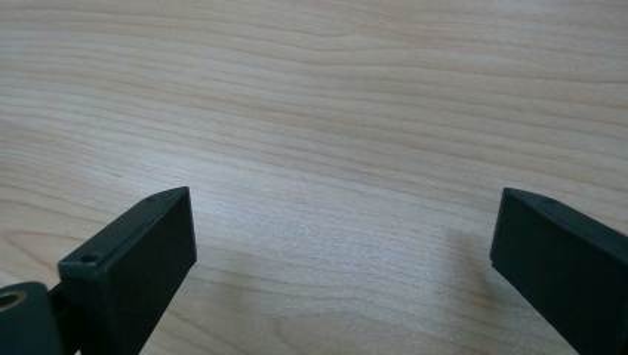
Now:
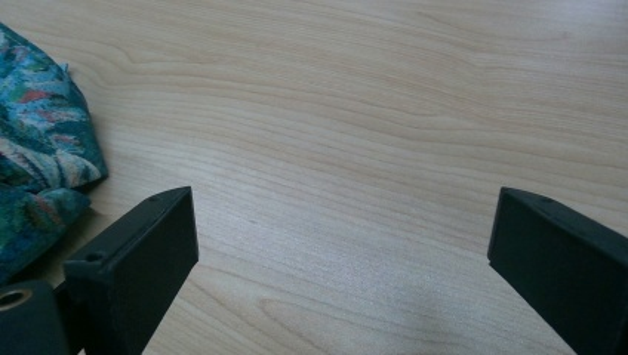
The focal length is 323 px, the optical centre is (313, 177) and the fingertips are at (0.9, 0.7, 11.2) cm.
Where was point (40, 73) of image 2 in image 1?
out of view
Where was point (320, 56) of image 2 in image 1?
out of view
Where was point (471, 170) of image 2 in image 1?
[383, 94]
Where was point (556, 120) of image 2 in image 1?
[482, 31]
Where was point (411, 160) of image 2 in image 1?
[312, 88]
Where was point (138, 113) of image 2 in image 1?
out of view
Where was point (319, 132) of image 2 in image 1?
[205, 64]
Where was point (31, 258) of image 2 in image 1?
out of view
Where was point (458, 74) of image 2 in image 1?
out of view
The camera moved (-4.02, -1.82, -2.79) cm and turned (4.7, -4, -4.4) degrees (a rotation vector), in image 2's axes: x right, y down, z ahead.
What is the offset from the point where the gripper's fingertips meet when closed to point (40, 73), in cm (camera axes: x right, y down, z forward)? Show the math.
Same point in image 1: out of view, so can't triangulate
Depth ≈ 18.2 cm
Right of the camera = (x − centre x) × depth / focal length = (40 − 313) × 18.2 / 323 = -15.4 cm
Down from the camera = (y − centre y) × depth / focal length = (73 − 177) × 18.2 / 323 = -5.9 cm
Offset = (right, down, depth) − fingertips = (-15.4, -5.9, 18.2) − (0.9, 0.7, 11.2) = (-16.3, -6.6, 7.0) cm
Between the fingers? no
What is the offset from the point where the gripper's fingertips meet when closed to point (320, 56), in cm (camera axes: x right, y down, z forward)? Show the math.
Same point in image 1: out of view, so can't triangulate
Depth ≈ 22.1 cm
Right of the camera = (x − centre x) × depth / focal length = (320 − 313) × 22.1 / 323 = 0.5 cm
Down from the camera = (y − centre y) × depth / focal length = (56 − 177) × 22.1 / 323 = -8.3 cm
Offset = (right, down, depth) − fingertips = (0.5, -8.3, 22.1) − (0.9, 0.7, 11.2) = (-0.4, -9.0, 10.9) cm
Between the fingers? no
